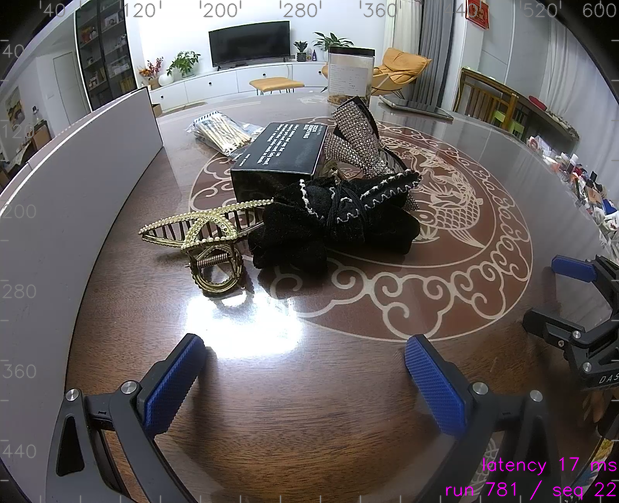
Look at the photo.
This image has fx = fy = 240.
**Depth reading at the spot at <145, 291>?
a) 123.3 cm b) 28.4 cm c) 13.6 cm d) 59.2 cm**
c)

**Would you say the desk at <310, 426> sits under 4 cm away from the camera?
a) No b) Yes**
a)

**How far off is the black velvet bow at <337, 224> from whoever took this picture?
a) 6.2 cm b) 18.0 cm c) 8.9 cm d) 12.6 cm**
d)

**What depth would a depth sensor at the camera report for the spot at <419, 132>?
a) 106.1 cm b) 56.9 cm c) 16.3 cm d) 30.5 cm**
d)

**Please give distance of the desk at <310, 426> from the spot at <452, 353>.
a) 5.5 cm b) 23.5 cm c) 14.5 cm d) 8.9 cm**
d)

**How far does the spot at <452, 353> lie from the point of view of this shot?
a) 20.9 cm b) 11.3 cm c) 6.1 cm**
b)

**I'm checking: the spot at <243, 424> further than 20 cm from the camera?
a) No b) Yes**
a)

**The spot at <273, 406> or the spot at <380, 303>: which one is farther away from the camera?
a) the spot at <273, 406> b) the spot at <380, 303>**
b)

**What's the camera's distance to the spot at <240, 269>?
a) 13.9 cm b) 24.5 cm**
a)

